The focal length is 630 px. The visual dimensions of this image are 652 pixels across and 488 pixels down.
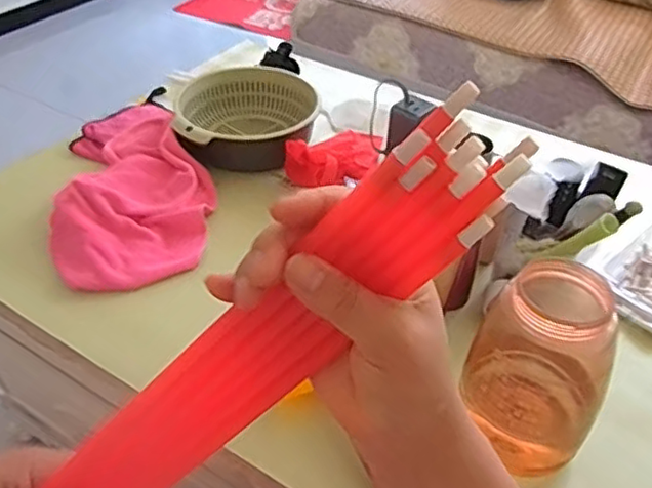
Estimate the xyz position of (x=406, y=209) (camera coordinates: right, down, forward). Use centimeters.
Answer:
(3.4, -1.5, 27.1)

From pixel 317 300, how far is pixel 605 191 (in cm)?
57.7

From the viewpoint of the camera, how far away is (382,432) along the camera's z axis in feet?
0.978

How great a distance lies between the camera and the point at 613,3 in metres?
1.693

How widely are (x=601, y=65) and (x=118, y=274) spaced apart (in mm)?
1148

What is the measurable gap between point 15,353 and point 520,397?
2.712 ft

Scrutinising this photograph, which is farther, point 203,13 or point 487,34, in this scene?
point 203,13

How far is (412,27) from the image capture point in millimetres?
1591

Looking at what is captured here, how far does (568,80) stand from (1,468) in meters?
1.362

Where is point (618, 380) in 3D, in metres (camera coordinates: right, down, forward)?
(0.332, 0.155, 0.721)

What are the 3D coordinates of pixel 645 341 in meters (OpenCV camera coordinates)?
(0.379, 0.116, 0.753)

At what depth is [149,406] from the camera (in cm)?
34.0

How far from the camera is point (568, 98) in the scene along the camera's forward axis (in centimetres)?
141.9

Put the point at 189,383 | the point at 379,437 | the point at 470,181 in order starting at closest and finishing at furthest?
the point at 470,181, the point at 379,437, the point at 189,383

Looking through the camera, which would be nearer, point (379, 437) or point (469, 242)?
point (469, 242)

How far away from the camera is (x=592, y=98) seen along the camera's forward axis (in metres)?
1.409

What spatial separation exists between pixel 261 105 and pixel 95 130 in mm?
278

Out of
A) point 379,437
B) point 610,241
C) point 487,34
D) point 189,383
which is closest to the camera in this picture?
point 379,437

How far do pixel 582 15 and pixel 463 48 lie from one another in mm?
351

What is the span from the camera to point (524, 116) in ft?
4.757

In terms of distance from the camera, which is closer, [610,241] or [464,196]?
[464,196]

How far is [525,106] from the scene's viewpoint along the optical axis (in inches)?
56.89

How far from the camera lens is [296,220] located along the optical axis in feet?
0.938
